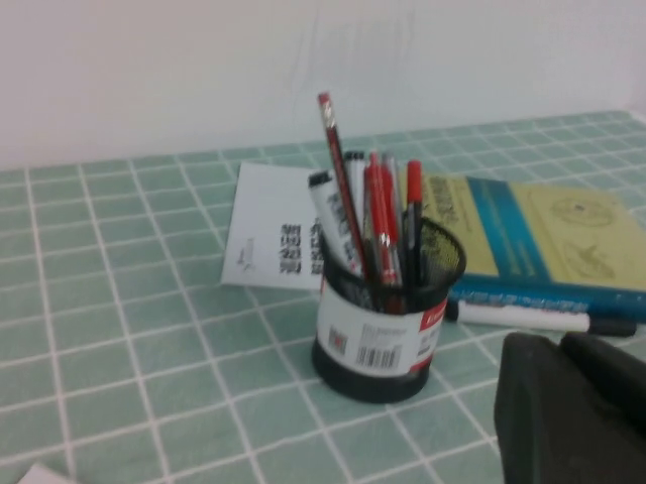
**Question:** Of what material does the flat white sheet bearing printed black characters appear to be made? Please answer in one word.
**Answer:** Paper

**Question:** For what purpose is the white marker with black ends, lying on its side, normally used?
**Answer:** Writing or drawing

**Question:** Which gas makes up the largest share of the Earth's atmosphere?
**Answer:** Nitrogen

**Question:** Compared with the point at (488, 407), is the point at (536, 375) farther from the camera? Write 1 for yes and 0 for no.
**Answer:** 0

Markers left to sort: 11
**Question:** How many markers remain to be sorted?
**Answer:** 11 markers

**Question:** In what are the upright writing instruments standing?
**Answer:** A black cylindrical holder

**Question:** Can you see whether the point at (476, 102) or the pen at (341, 171) is farther from the camera?
**Answer:** It's the point at (476, 102).

